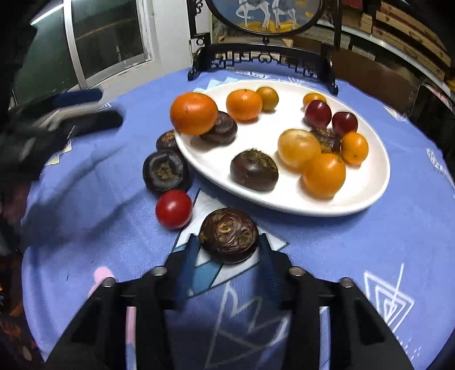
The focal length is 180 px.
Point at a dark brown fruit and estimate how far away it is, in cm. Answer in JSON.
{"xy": [228, 234], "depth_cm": 11.1}
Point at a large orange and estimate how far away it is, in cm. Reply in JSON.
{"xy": [193, 113], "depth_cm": 13.6}
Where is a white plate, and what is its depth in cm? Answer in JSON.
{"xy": [365, 184], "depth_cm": 13.8}
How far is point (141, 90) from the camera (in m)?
0.369
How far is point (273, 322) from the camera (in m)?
0.090
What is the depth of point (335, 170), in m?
0.115
